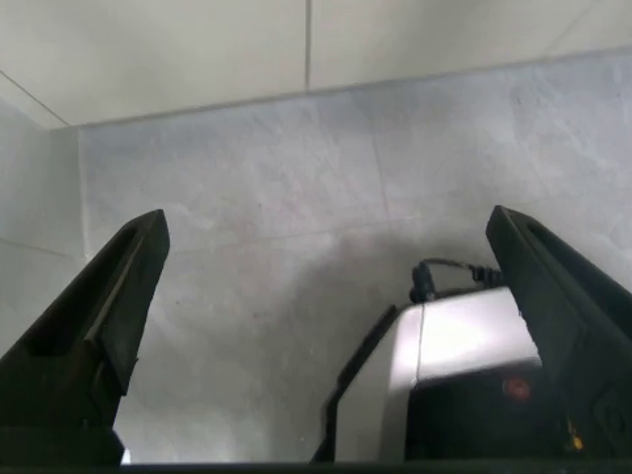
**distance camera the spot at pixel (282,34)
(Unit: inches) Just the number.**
22.2

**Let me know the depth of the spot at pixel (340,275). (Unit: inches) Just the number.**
30.7

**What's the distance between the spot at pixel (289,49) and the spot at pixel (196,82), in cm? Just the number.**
14.2

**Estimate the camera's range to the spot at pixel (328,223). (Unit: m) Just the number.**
0.797

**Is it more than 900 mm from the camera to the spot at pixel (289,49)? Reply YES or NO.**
NO

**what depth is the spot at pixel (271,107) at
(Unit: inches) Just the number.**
32.5

